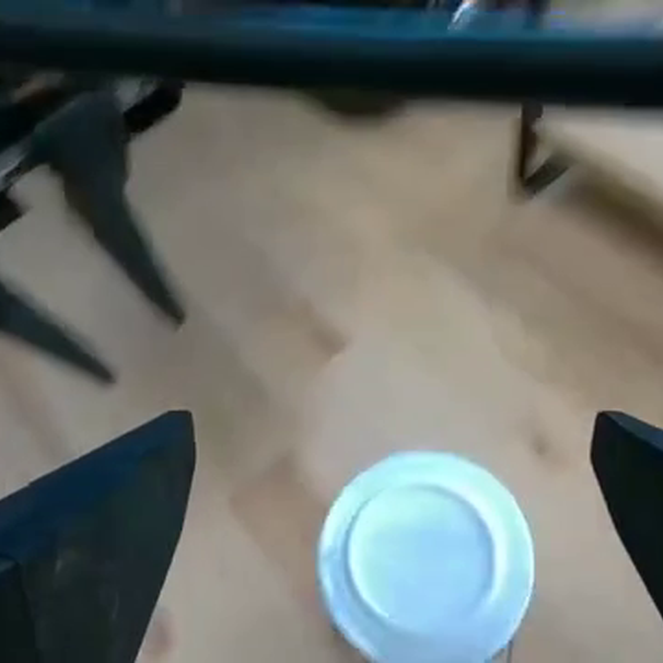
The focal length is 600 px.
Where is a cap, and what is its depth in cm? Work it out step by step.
Pixel: (426, 555)
Opposite edges: (317, 557), (535, 557)
Size in the image = 535 - 317 = 218 px
Actual size ~ 4.6 cm
Distance from the camera = focal length * actual size / size in the image = 600 * 4.6 / 218 = 12.7 cm
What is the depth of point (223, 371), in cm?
28.4
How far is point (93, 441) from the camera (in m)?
0.277
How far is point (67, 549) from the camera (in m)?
0.066
